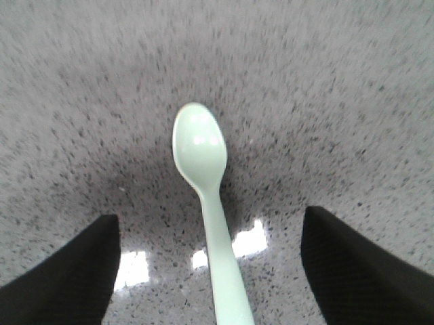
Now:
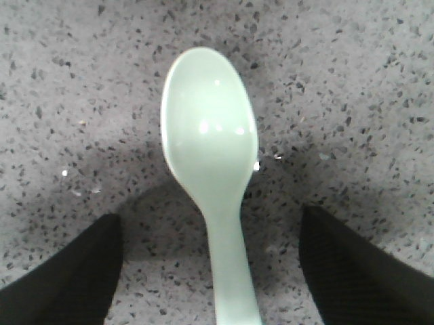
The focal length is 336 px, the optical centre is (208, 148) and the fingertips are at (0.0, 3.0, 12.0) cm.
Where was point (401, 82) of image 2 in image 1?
[301, 120]
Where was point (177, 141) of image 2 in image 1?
[181, 150]
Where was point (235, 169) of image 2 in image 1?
[215, 164]
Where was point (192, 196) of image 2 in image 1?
[191, 182]
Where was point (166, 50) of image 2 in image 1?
[173, 106]
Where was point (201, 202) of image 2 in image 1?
[196, 185]
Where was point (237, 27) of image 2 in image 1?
[211, 94]
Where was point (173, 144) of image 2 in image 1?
[179, 151]
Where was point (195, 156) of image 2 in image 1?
[192, 158]
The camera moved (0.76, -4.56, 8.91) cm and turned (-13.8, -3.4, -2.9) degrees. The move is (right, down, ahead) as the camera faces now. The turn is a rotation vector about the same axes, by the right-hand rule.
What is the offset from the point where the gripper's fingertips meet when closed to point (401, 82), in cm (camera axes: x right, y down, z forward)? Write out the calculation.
In image 1: (301, 120)
Lens distortion: small
With the camera's turn undone = (301, 120) rotated by (13.8, 3.4, 2.9) degrees = (332, 40)
Disparity in x = 332 - 401 = -69 px
Pixels from centre = 332 - 208 = 124 px
Depth = (focal length * move right - pixels from centre * move ahead) / disparity = (336 * 0.76 - 124 * 8.91) / (-69) = (255.36 - 1104.84) / (-69) = -849.48 / (-69) = 12.3 cm
Right of the camera = (x - centre x) * depth / focal length = (401 - 208) * 12.3 / 336 = 7.1 cm
Down from the camera = (y - centre y) * depth / focal length = (82 - 148) * 12.3 / 336 = -2.4 cm
From the fingertips = (right, down, depth) - fingertips = (7.1, -2.4, 12.3) - (0.0, 3.0, 12.0) = (7.1, -5.4, 0.3) cm
Between the fingers? no
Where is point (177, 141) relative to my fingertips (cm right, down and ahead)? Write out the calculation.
In image 1: (181, 150)
Lens distortion: small
With the camera's turn undone = (181, 150) rotated by (13.8, 3.4, 2.9) degrees = (203, 67)
Disparity in y = 67 - 141 = -74 px
Pixels from centre = 67 - 148 = -81 px
Depth = (focal length * move down - pixels from centre * move ahead) / disparity = (336 * (-4.56) - (-81) * 8.91) / (-74) = (-1532.16 - (-721.71)) / (-74) = -810.45 / (-74) = 11.0 cm
Right of the camera = (x - centre x) * depth / focal length = (177 - 208) * 11.0 / 336 = -1.0 cm
Down from the camera = (y - centre y) * depth / focal length = (141 - 148) * 11.0 / 336 = -0.2 cm
From the fingertips = (right, down, depth) - fingertips = (-1.0, -0.2, 11.0) - (0.0, 3.0, 12.0) = (-1.0, -3.2, -1.0) cm
Between the fingers? no
